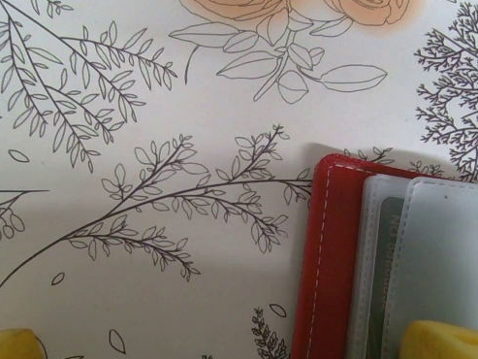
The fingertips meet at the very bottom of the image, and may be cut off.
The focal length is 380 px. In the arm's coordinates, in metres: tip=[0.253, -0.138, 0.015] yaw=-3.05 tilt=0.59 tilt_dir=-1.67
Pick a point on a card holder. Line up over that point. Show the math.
Card holder: pixel (456, 273)
Where the gripper would land: (219, 336)
Error right in the image ~ 0.060 m
Error up in the image ~ 0.016 m
Image right, in the arm's axes = (cos(yaw), sin(yaw)) = (cos(-3.05), sin(-3.05)) = (-0.996, -0.091)
Image up, in the arm's axes = (-sin(yaw), cos(yaw)) = (0.091, -0.996)
Move = error right * image right + error up * image up = 0.060 * (-0.996, -0.091) + 0.016 * (0.091, -0.996) = (-0.058, -0.021) m
Target = tip + move = (0.253, -0.138) + (-0.058, -0.021) = (0.195, -0.159) m
Length of the move = sqrt((-0.058)**2 + (-0.021)**2) = 0.062 m
Lined up before the move (within 0.02 m)? 0.062 >= 0.02, so no
